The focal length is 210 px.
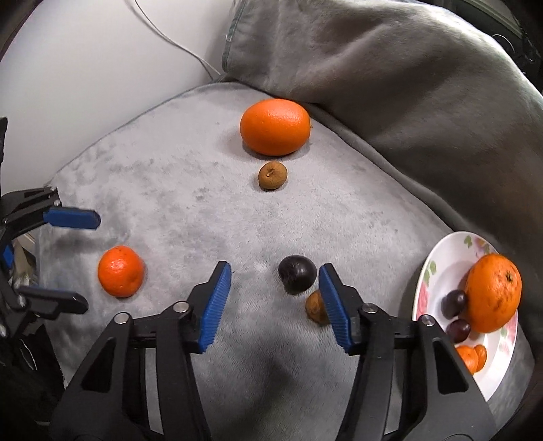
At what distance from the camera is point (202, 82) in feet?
1.12

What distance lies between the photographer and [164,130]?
25.6cm

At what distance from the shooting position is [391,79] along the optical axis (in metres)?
0.15

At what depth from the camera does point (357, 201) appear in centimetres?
19.0

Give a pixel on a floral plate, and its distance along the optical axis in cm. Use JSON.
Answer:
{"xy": [441, 268], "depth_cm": 13.1}

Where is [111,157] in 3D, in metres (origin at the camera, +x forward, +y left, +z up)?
(0.226, 0.232, 0.082)

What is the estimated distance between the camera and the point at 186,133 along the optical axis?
249 millimetres

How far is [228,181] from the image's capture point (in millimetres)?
202

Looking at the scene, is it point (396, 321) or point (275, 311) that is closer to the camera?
point (396, 321)

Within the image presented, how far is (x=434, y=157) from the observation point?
16.5 cm

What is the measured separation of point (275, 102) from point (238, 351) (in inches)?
8.71

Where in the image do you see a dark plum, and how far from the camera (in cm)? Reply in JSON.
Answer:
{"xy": [298, 274], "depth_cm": 13.4}

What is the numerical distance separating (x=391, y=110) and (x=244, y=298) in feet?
0.78

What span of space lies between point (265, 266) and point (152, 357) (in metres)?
0.12

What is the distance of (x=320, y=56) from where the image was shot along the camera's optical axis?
0.20 m

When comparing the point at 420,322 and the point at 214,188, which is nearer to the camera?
the point at 420,322

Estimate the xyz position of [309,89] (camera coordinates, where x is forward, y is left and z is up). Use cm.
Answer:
(23.6, -4.7, 16.3)

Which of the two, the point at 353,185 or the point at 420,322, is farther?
the point at 353,185

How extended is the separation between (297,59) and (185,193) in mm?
224
